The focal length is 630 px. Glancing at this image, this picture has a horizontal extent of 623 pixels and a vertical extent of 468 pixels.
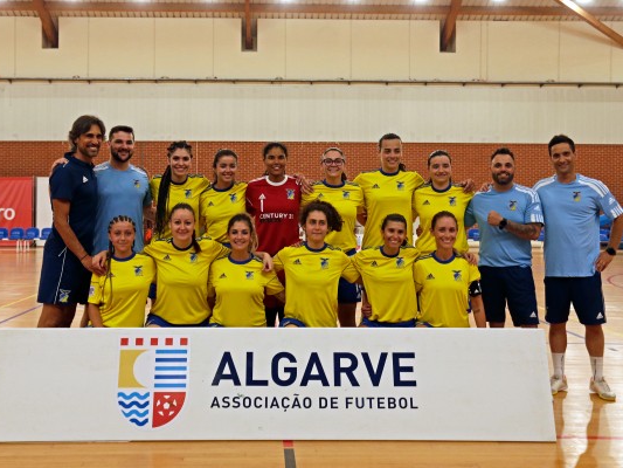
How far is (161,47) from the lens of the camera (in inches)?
849

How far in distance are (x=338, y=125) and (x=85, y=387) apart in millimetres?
19291

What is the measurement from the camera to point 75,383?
3446mm

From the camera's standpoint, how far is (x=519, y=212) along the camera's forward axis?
4.77m

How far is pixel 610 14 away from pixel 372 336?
21865mm

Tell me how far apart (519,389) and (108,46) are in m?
21.0

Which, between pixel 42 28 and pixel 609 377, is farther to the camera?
pixel 42 28

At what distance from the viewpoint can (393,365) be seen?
11.7 feet

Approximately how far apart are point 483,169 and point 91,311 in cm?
1995

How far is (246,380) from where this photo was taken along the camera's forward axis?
11.5 ft

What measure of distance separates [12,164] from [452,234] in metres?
21.4

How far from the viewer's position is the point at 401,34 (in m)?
21.6

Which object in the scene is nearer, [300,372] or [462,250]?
[300,372]

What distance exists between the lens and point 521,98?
21.9 m

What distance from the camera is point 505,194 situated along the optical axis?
484cm

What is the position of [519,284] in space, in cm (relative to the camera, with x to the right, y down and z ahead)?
(154, 38, 472)

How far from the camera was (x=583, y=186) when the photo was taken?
482cm

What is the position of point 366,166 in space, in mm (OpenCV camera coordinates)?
(1940, -2376, 22381)

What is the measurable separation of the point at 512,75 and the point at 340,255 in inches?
770

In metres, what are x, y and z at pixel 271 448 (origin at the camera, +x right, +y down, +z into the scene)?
(-0.21, 1.15, 3.39)

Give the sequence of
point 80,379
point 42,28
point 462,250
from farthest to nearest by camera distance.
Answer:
point 42,28 → point 462,250 → point 80,379

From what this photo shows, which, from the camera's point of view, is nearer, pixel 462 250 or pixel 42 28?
pixel 462 250

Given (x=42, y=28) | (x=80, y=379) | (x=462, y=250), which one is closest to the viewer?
(x=80, y=379)
